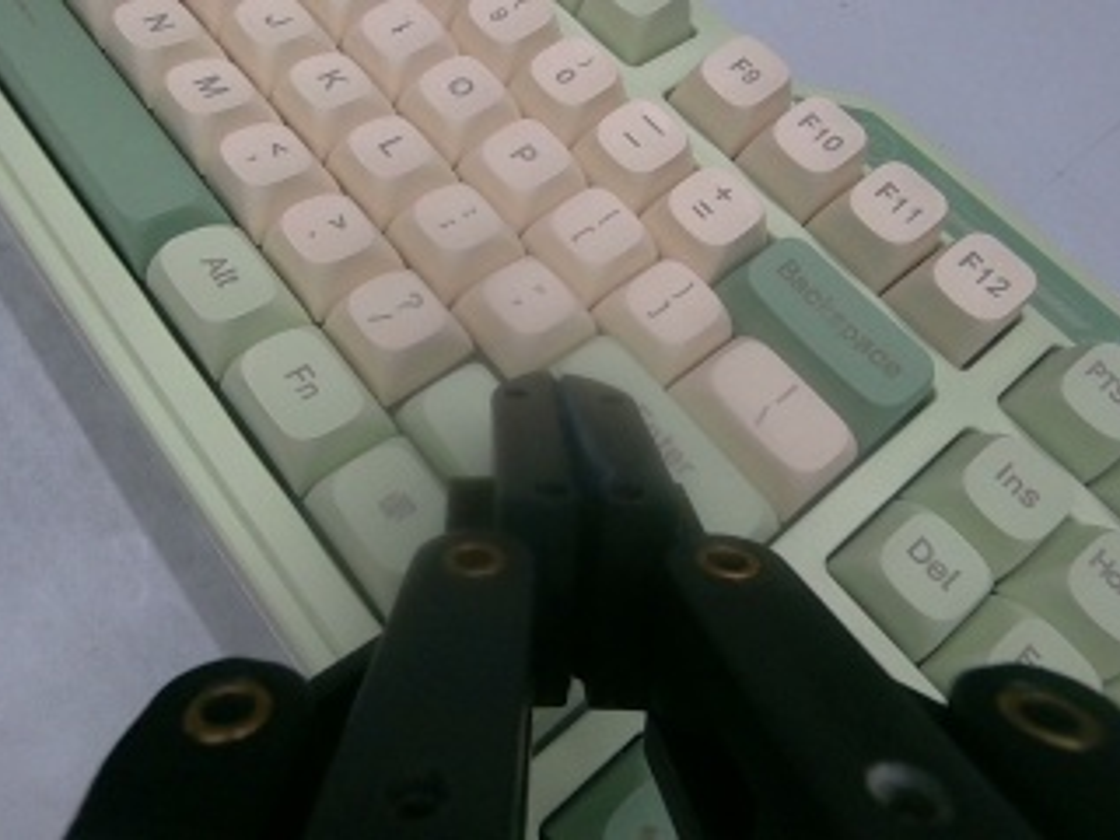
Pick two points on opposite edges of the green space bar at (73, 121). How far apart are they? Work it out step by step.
Real size ~ 1.8 cm
Opposite edges: (42, 145), (123, 84)
Size in pixels = sqrt((123 - 42)**2 + (145 - 84)**2) = 101 px
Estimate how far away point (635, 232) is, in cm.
12.9
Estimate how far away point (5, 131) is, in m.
0.133
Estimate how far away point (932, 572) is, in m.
0.109
